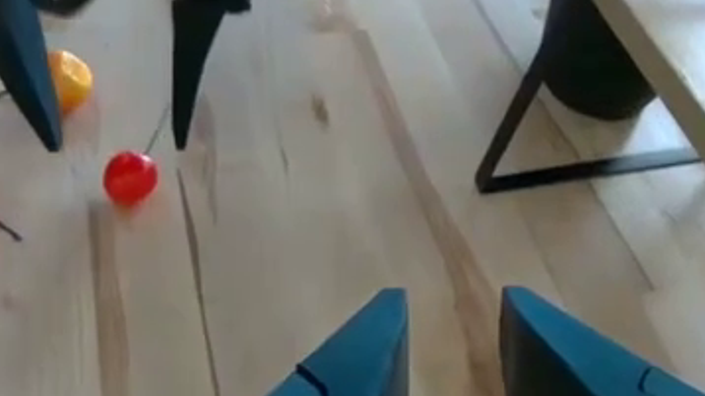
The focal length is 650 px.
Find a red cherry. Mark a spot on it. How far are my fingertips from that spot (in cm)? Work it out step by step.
Where the fingertips would meet: at (467, 322), depth ≈ 10.9 cm
Red cherry: at (130, 176), depth ≈ 30.3 cm
Ahead = object depth - fingertip depth = 30.3 - 10.9 = 19.4 cm
Right of the fingertips ≈ -14.0 cm
Down from the fingertips ≈ -3.6 cm
Total distance = sqrt(ahead^2 + right^2 + down^2) = sqrt(19.4^2 + (-14.0)^2 + (-3.6)^2) = 24.2 cm
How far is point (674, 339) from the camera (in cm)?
33.1
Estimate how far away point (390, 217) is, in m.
0.34
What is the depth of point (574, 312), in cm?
32.9
